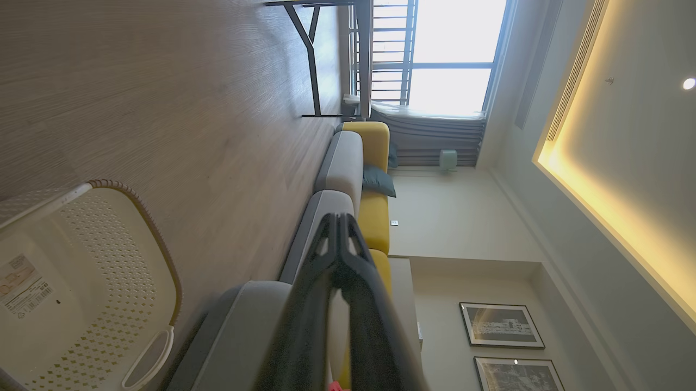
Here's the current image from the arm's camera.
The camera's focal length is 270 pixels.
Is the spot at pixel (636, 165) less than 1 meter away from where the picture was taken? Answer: no
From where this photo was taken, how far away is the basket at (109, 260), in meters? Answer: 0.446 meters
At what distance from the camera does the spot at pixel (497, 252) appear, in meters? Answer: 2.581 meters
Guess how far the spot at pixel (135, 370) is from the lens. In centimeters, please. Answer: 39.3 centimeters
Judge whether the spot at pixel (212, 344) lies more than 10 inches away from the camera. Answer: yes
